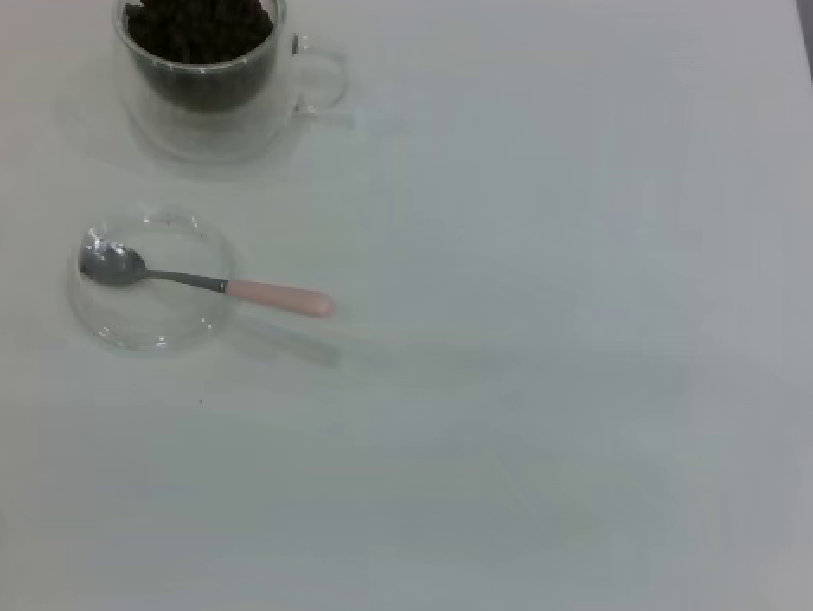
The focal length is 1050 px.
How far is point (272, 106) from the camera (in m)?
0.591
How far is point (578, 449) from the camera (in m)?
0.506
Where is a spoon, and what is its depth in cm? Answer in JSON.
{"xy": [111, 263], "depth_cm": 53.6}
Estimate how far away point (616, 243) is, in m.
0.564
